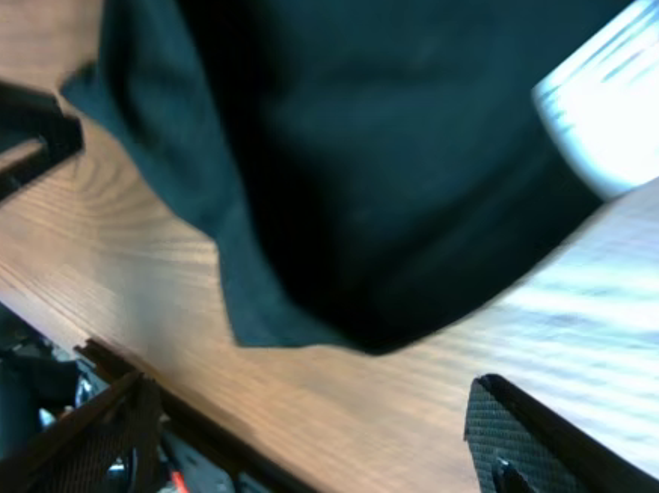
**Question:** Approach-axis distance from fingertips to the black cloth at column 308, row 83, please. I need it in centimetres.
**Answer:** 13.0 cm

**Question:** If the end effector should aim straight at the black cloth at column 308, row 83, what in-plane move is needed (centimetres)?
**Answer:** left by 0.2 cm, then up by 3.9 cm

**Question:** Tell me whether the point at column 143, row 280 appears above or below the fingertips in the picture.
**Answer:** above

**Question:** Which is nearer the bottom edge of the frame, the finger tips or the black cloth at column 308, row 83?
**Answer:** the finger tips

